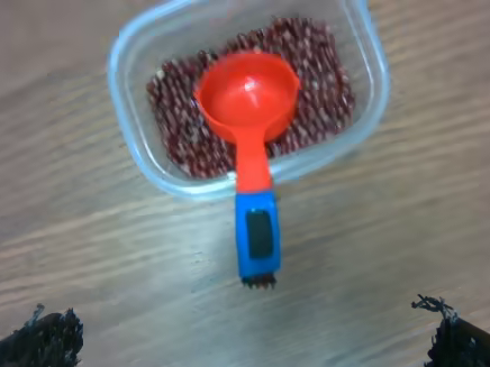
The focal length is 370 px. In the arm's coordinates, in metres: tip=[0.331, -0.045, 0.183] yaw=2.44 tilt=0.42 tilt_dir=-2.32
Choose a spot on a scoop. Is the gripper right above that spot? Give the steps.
Scoop: pixel (246, 94)
Spot straight below the gripper: (256, 266)
Error right in the image ≈ -0.007 m
Error up in the image ≈ 0.108 m
Image right, in the arm's axes = (cos(yaw), sin(yaw)) = (cos(2.44), sin(2.44)) = (-0.764, 0.645)
Image up, in the arm's axes = (-sin(yaw), cos(yaw)) = (-0.645, -0.764)
Move = error right × image right + error up × image up = -0.007 × (-0.764, 0.645) + 0.108 × (-0.645, -0.764) = (-0.064, -0.087) m
Goal = tip + move = (0.331, -0.045) + (-0.064, -0.087) = (0.267, -0.132) m
Length of the move = √((-0.064)² + (-0.087)²) = 0.108 m
Lined up (within 0.02 m)? 0.108 ≥ 0.02, so no
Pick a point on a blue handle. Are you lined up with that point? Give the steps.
Blue handle: pixel (256, 211)
Spot straight below the gripper: (256, 266)
Error right in the image ≈ 0.000 m
Error up in the image ≈ 0.028 m
Image right, in the arm's axes = (cos(yaw), sin(yaw)) = (cos(2.44), sin(2.44)) = (-0.764, 0.645)
Image up, in the arm's axes = (-sin(yaw), cos(yaw)) = (-0.645, -0.764)
Move = error right × image right + error up × image up = 0.000 × (-0.764, 0.645) + 0.028 × (-0.645, -0.764) = (-0.018, -0.021) m
Goal = tip + move = (0.331, -0.045) + (-0.018, -0.021) = (0.313, -0.066) m
Length of the move = √((-0.018)² + (-0.021)²) = 0.028 m
Lined up (within 0.02 m)? 0.028 ≥ 0.02, so no
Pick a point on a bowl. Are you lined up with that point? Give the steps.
Bowl: pixel (184, 27)
Spot straight below the gripper: (256, 266)
Error right in the image ≈ -0.046 m
Error up in the image ≈ 0.141 m
Image right, in the arm's axes = (cos(yaw), sin(yaw)) = (cos(2.44), sin(2.44)) = (-0.764, 0.645)
Image up, in the arm's axes = (-sin(yaw), cos(yaw)) = (-0.645, -0.764)
Move = error right × image right + error up × image up = -0.046 × (-0.764, 0.645) + 0.141 × (-0.645, -0.764) = (-0.056, -0.137) m
Goal = tip + move = (0.331, -0.045) + (-0.056, -0.137) = (0.275, -0.182) m
Length of the move = √((-0.056)² + (-0.137)²) = 0.148 m
Lined up (within 0.02 m)? 0.148 ≥ 0.02, so no
